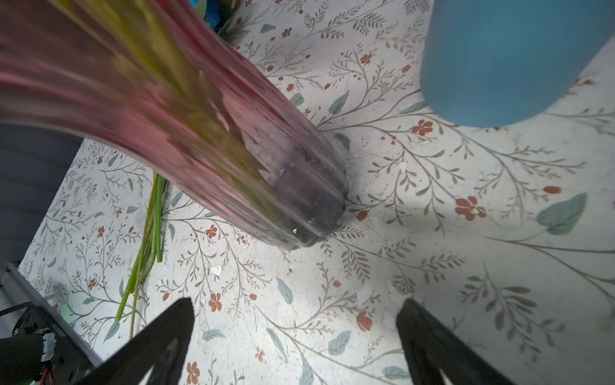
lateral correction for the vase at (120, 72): left
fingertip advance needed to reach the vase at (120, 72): 20 millimetres
